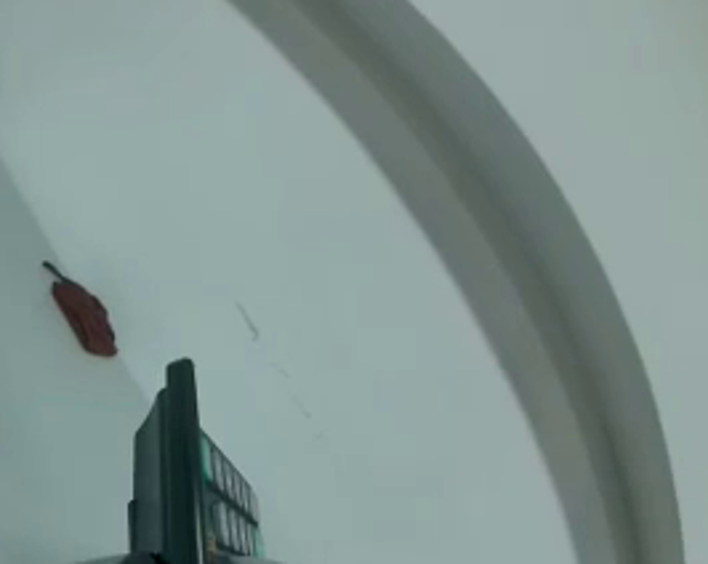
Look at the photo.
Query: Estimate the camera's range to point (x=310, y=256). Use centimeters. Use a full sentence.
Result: Point (x=310, y=256) sits 69.4 cm from the camera.
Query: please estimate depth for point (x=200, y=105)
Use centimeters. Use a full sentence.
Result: The depth of point (x=200, y=105) is 70.0 cm.
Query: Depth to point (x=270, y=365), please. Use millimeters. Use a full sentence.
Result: Point (x=270, y=365) sits 658 mm from the camera.
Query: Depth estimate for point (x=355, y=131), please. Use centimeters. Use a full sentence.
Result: From the lens, point (x=355, y=131) is about 73.6 cm away.
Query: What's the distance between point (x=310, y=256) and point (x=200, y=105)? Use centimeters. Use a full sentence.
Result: Point (x=310, y=256) and point (x=200, y=105) are 34.6 cm apart.
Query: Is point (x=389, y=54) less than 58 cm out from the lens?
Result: No.
